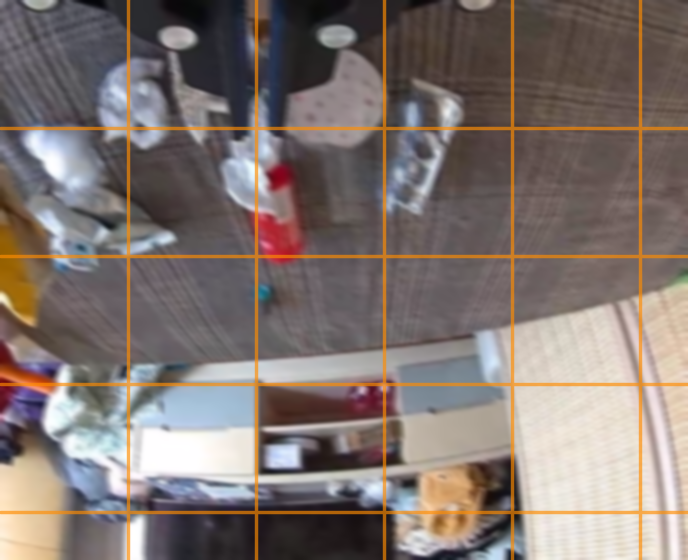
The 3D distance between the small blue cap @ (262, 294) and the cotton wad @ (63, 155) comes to 25 cm.
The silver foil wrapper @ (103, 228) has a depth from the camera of 29 cm.
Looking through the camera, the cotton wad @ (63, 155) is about 23 cm away.
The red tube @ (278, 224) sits 32 cm from the camera.
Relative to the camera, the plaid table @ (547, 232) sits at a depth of 42 cm.
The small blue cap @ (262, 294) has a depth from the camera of 44 cm.
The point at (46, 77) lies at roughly 21 cm from the camera.
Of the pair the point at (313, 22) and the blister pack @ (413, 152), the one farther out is the blister pack @ (413, 152).
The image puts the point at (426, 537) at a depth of 149 cm.
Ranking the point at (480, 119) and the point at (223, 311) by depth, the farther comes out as the point at (223, 311).
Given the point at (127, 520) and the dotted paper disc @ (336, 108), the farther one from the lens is the point at (127, 520).
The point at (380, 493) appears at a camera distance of 146 cm.
